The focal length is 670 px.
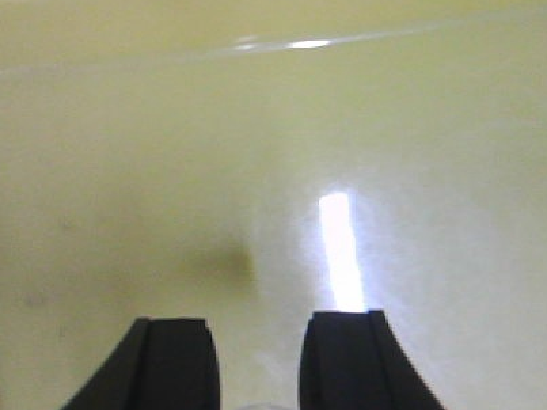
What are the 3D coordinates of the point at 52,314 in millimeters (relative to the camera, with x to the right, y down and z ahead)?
(-54, 26, 162)

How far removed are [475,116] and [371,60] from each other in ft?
0.109

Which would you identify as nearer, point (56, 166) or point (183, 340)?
point (183, 340)

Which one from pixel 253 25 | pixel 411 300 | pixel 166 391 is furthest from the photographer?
pixel 411 300

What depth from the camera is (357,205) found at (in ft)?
0.576

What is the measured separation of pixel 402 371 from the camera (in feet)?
0.311

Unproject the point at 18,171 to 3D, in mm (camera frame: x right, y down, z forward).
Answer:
(-60, -8, 157)

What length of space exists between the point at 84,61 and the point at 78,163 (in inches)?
0.95

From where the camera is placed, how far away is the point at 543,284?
189mm

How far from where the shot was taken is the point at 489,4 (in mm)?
169

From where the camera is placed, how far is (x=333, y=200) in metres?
0.174

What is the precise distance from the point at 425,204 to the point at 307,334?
0.264 feet

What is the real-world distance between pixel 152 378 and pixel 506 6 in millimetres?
131

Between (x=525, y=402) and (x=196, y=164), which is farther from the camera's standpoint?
(x=525, y=402)

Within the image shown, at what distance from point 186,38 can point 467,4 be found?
0.070m

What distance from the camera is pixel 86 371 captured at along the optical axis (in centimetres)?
16.3

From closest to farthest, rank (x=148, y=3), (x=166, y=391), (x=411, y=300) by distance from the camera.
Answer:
1. (x=166, y=391)
2. (x=148, y=3)
3. (x=411, y=300)

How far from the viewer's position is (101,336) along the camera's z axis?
0.536 ft

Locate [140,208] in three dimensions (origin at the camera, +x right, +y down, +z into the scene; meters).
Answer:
(-0.033, 0.001, 0.164)

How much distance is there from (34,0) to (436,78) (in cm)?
10.1

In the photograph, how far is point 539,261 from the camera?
0.188m

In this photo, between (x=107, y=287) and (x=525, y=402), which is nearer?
(x=107, y=287)

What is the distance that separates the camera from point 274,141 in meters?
0.169
